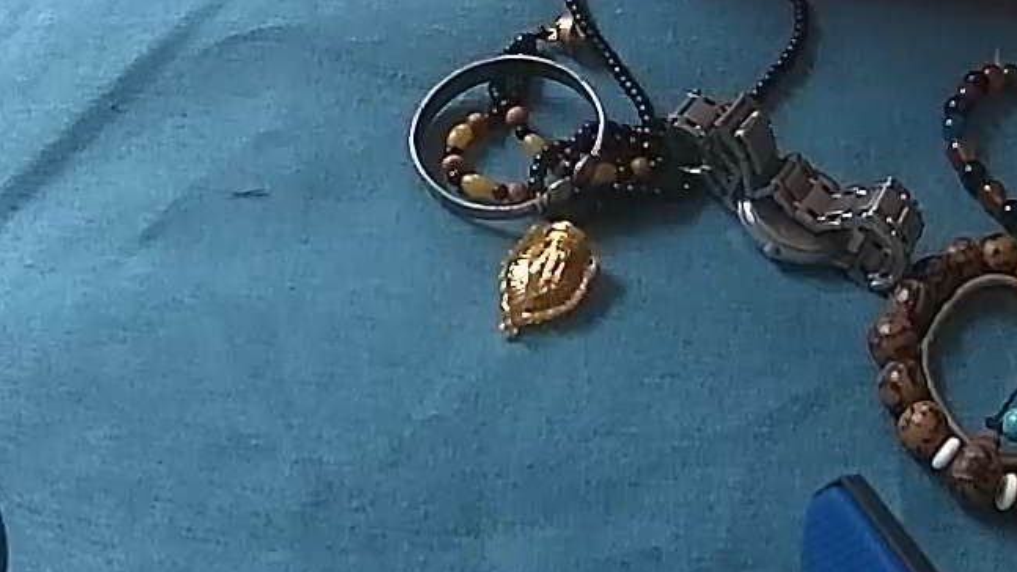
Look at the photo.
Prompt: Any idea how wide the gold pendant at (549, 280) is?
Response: Approximately 24 mm.

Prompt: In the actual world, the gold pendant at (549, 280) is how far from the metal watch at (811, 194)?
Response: Approximately 71 mm.

